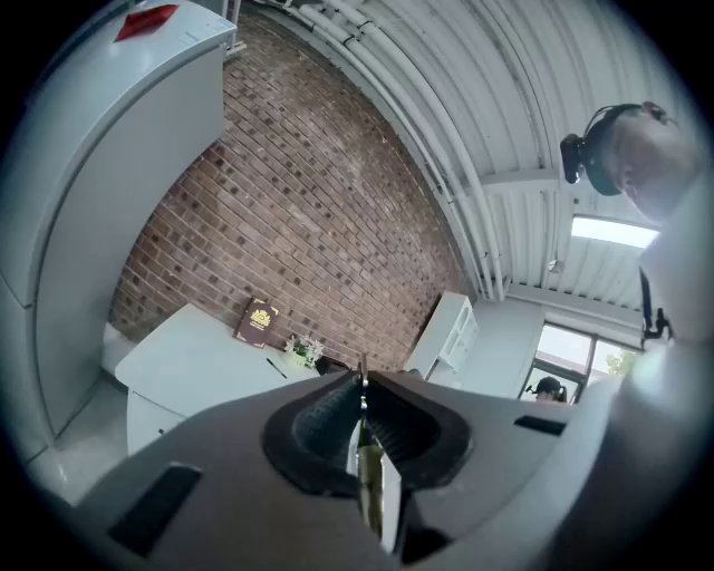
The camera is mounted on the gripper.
Is the spot at column 328, row 185 more distant from the camera than 5.7 feet? No.
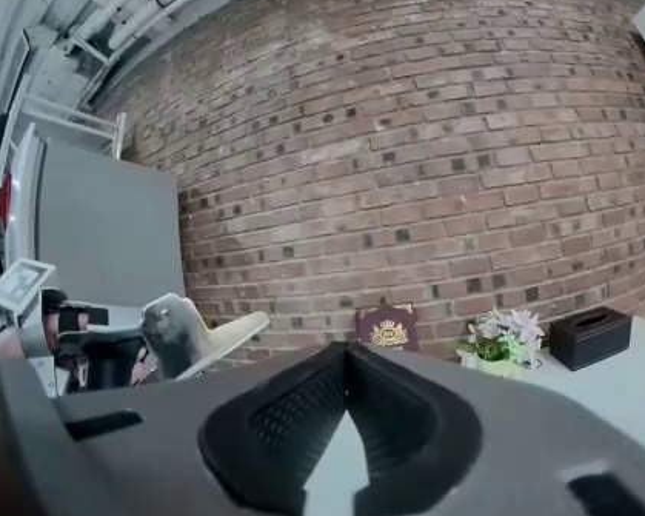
Is the spot at column 190, row 216 more distant from the camera than 2.1 feet? Yes.
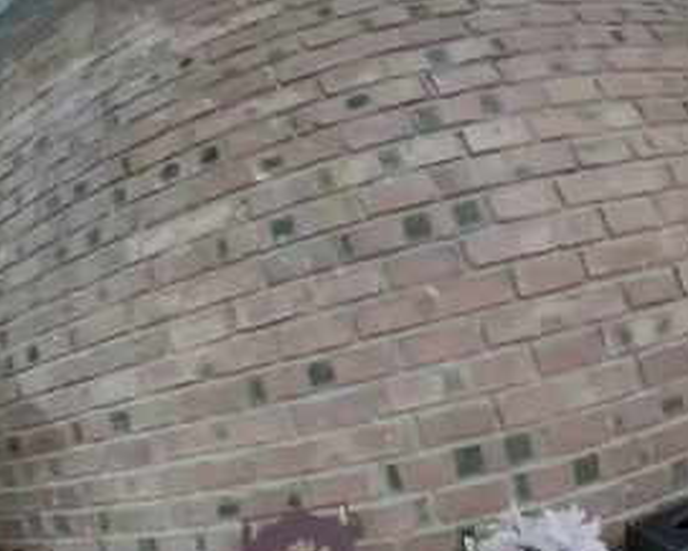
Is the spot at column 371, row 303 more distant from the camera than 3.8 feet? No.
